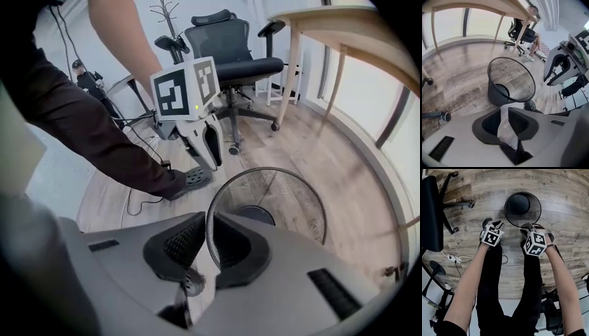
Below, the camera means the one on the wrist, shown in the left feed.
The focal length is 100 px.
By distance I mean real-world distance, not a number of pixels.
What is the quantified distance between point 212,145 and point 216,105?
0.296ft

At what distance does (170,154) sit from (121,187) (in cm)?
52.5

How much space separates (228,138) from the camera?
2.379ft

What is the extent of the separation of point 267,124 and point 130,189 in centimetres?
122.0

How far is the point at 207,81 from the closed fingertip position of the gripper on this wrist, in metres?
0.17

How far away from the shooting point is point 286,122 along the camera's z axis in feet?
2.28

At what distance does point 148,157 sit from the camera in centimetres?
34.1

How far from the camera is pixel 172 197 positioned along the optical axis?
1.606 ft

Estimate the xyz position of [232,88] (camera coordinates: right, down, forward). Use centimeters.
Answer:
(13.5, -47.0, 50.6)

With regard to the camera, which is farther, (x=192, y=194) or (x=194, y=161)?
(x=194, y=161)

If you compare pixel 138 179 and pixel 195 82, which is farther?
pixel 138 179

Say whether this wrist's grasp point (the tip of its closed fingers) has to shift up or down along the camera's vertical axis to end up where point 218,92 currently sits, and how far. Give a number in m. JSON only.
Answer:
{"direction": "up", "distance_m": 0.176}

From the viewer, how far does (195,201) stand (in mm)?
488

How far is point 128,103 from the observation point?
4.741 feet

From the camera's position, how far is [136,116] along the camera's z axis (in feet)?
5.49

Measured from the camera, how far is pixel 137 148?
0.29 meters

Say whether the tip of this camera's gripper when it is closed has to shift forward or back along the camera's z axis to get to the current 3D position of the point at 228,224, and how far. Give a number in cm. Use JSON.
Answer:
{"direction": "back", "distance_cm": 2.7}

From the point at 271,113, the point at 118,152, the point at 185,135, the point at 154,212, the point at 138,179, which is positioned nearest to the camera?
the point at 185,135

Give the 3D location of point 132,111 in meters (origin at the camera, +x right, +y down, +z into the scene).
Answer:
(-1.606, -1.109, 1.585)

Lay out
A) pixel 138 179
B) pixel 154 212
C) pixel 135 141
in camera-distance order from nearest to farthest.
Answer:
1. pixel 138 179
2. pixel 154 212
3. pixel 135 141

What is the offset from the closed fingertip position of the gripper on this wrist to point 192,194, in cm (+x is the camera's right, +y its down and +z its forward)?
(-9.2, 10.1, 40.9)

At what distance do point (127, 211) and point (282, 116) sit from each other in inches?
50.59

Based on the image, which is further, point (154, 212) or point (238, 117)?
point (238, 117)

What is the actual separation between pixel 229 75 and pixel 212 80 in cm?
31.9

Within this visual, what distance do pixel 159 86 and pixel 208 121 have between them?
10.4 cm

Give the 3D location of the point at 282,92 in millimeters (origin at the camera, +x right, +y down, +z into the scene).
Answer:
(1091, -1105, 1088)

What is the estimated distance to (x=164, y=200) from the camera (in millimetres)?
526
